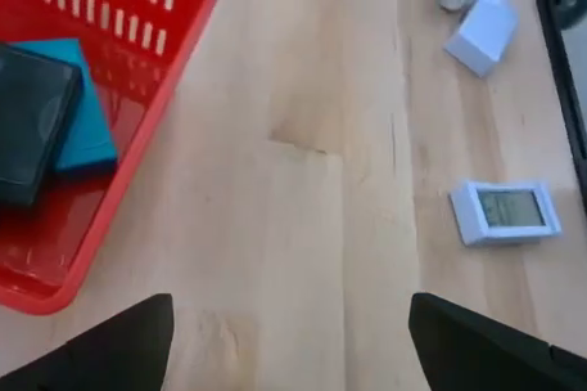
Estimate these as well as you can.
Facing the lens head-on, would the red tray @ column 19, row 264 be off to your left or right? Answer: right
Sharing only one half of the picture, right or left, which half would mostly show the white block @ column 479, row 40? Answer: right
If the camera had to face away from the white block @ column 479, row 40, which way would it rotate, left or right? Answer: left
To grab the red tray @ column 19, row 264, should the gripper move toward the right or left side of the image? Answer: left
